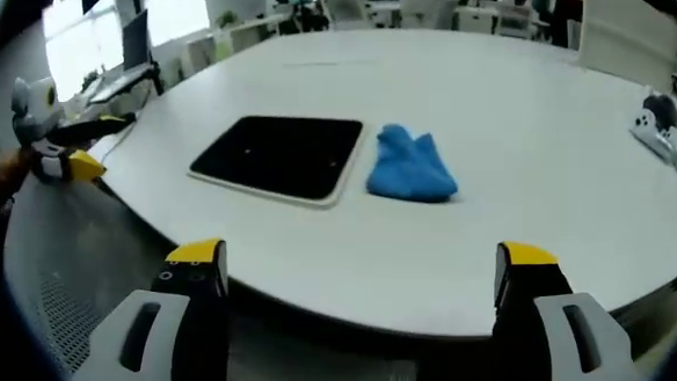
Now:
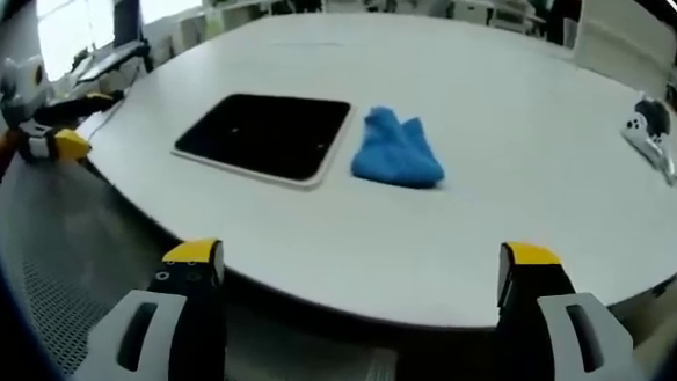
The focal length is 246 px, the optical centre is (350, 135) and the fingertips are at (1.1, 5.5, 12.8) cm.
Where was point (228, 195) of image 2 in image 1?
[246, 215]
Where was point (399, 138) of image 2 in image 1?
[412, 154]
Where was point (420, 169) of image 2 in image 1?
[433, 184]
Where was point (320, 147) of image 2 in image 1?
[333, 165]
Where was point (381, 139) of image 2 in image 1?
[394, 156]
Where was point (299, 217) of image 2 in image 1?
[317, 235]
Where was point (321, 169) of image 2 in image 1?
[337, 188]
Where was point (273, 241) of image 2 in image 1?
[291, 259]
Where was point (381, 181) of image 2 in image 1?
[396, 197]
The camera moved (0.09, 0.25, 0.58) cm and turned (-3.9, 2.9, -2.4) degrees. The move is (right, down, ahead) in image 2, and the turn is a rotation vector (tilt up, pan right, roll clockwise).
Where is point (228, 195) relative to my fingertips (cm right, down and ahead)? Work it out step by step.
Match in image 1: (246, 215)
Lens distortion: too large to triangulate
Estimated depth ~ 22.1 cm
Right of the camera ~ -12.3 cm
Down from the camera ~ 6.0 cm
From the fingertips = (right, down, depth) - fingertips = (-12.3, 6.0, 22.1) - (1.1, 5.5, 12.8) = (-13.4, 0.5, 9.3) cm
Would the fingertips close on that exact spot? no
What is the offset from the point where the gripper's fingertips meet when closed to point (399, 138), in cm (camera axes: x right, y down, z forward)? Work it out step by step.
Match in image 1: (412, 154)
Lens distortion: small
Corrected for the turn = (412, 154) rotated by (3.9, -2.9, 2.4) degrees = (398, 139)
Disparity in x = 398 - 399 = -1 px, too small to triangulate
Estimated depth ~ 25.1 cm
Right of the camera = (x - centre x) * depth / focal length = (399 - 350) * 25.1 / 246 = 5.0 cm
Down from the camera = (y - centre y) * depth / focal length = (138 - 135) * 25.1 / 246 = 0.3 cm
From the fingertips = (right, down, depth) - fingertips = (5.0, 0.3, 25.1) - (1.1, 5.5, 12.8) = (3.9, -5.2, 12.3) cm
Would the fingertips close on that exact spot? no
